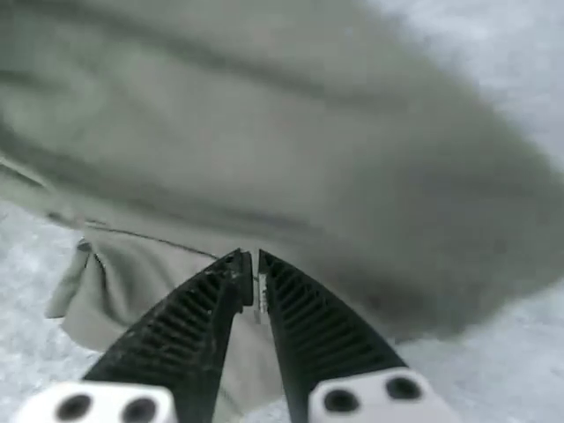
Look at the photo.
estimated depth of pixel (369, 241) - 18 cm
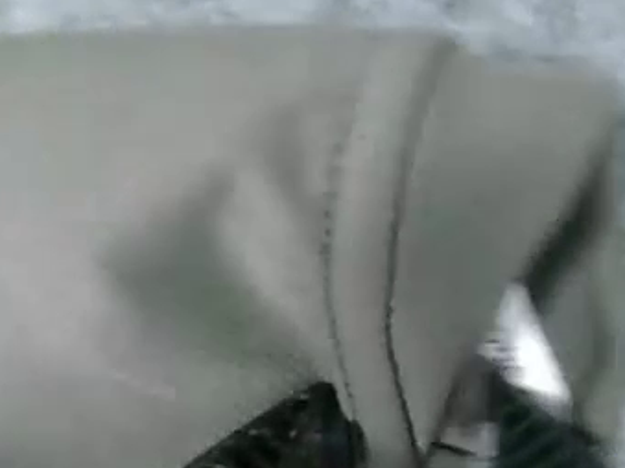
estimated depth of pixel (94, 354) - 13 cm
